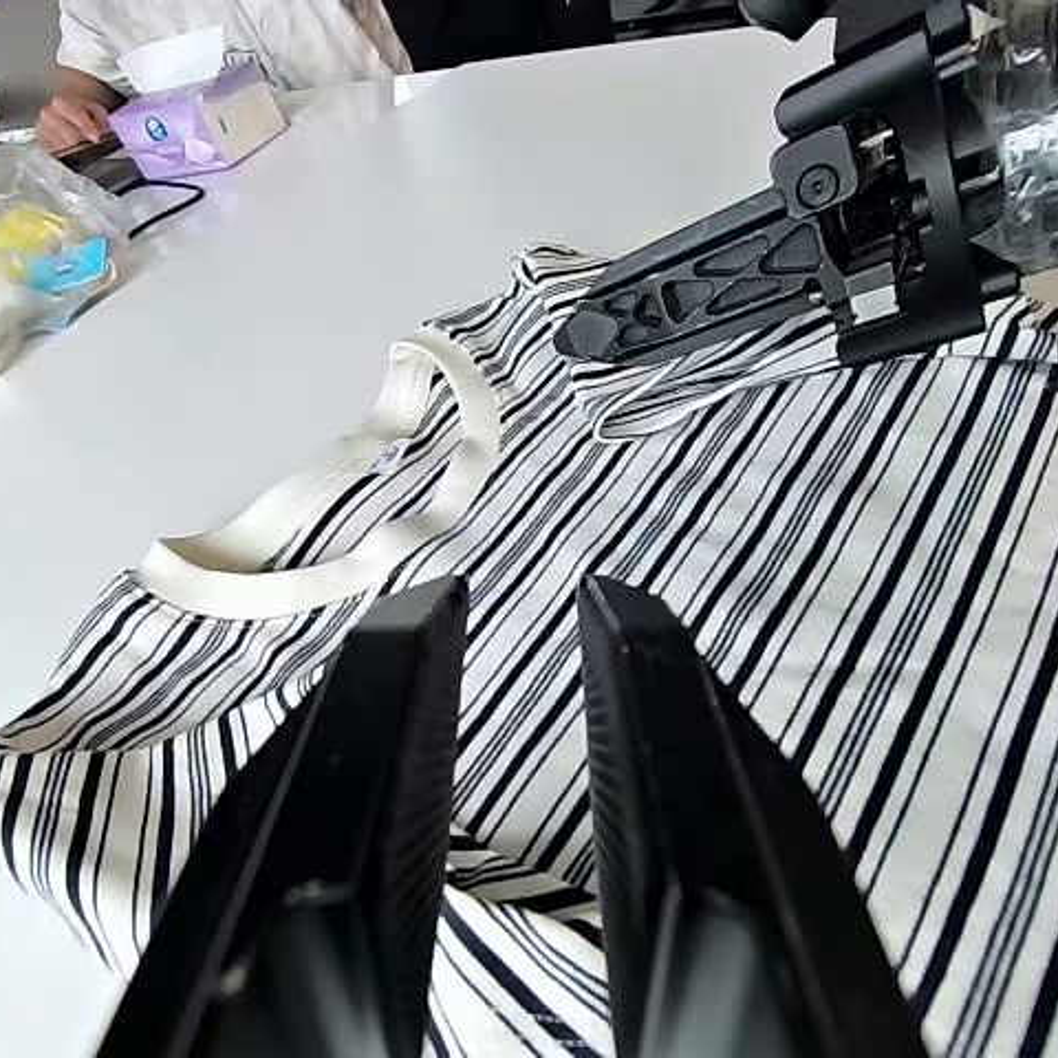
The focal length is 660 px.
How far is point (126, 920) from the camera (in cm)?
14.9
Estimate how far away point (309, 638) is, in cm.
21.1
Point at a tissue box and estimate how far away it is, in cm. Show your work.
Location: (208, 126)
Edges: (129, 149), (274, 103)
Size in the image = √((274 - 129)² + (149 - 103)²) = 152 px
Actual size ≈ 15.1 cm
Depth = focal length × actual size / size in the image = 660 × 15.1 / 152 = 65.6 cm
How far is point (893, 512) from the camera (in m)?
0.188
